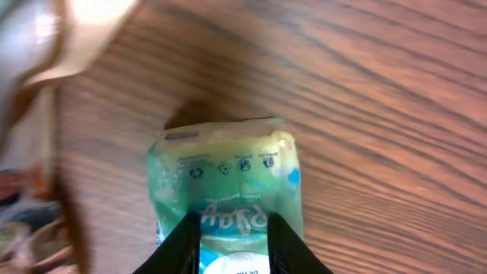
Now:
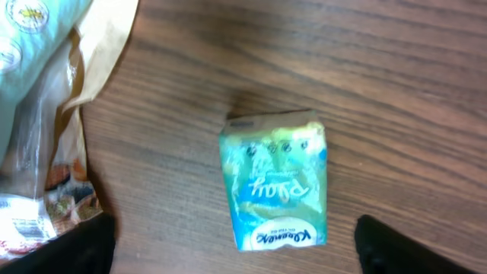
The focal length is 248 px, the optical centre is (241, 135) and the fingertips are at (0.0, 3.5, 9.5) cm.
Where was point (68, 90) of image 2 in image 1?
[36, 55]
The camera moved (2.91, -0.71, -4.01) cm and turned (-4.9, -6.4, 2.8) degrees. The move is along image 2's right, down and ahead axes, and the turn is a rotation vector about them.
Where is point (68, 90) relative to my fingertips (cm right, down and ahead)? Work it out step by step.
In image 1: (36, 55)
Lens distortion: small
Corrected for the turn = (36, 55) rotated by (4.9, 6.4, -2.8) degrees = (70, 48)
Parallax in y = 48 - 90 = -42 px
Pixels from centre = 48 - 135 = -87 px
Depth = (focal length · move down - pixels from centre · move ahead) / parallax = (248 · (-0.71) - (-87) · (-4.01)) / (-42) = (-176.08 - 348.87) / (-42) = -524.95 / (-42) = 12.5 cm
Right of the camera ≈ -8.9 cm
Down from the camera ≈ -2.3 cm
From the fingertips = (right, down, depth) - fingertips = (-8.9, -2.3, 12.5) - (0.0, 3.5, 9.5) = (-8.9, -5.8, 3.0) cm
Between the fingers? no
